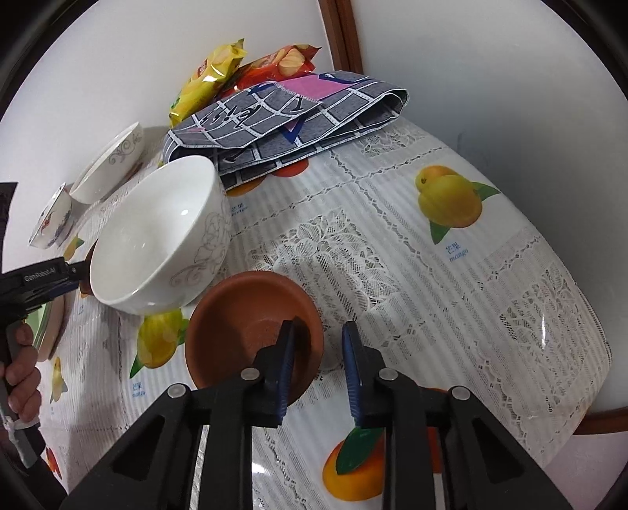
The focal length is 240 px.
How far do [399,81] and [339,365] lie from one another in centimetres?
48.0

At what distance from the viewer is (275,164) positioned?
0.667 ft

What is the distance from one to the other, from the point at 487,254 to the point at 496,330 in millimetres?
51

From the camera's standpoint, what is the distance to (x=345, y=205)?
173 millimetres

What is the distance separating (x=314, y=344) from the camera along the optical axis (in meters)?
0.099

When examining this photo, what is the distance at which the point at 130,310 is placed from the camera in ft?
0.351

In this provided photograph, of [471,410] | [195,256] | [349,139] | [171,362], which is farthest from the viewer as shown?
[349,139]

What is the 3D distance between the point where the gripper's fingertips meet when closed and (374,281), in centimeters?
4.3

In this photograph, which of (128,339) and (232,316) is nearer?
(232,316)

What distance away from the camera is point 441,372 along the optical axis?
107mm

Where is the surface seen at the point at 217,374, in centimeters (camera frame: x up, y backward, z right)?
(-5.4, -10.6, -5.1)

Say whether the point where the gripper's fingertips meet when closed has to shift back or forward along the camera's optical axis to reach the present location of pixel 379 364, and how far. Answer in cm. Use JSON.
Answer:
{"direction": "back", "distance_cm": 4.6}

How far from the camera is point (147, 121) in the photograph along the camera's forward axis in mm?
357

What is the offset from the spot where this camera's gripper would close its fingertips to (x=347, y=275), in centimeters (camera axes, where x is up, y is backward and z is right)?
(3.1, -1.6, 1.6)

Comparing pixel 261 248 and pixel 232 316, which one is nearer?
pixel 232 316

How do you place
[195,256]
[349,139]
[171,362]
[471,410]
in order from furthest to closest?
1. [349,139]
2. [171,362]
3. [195,256]
4. [471,410]

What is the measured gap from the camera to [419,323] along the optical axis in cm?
12.3

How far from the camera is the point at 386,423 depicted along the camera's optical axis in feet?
0.199

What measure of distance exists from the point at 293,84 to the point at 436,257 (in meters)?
0.264

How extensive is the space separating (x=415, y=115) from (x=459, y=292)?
394 millimetres

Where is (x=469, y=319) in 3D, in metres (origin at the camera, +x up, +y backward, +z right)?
(-0.030, -0.117, 0.086)

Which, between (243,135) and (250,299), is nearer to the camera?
(250,299)

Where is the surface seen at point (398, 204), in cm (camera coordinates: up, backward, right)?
(4.6, -16.6, 5.8)

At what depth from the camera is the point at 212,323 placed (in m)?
0.117

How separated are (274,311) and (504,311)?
0.135 meters

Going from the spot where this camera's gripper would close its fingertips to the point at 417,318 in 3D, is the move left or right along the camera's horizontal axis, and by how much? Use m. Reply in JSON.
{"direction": "right", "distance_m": 0.053}

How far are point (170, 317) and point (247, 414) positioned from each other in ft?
0.430
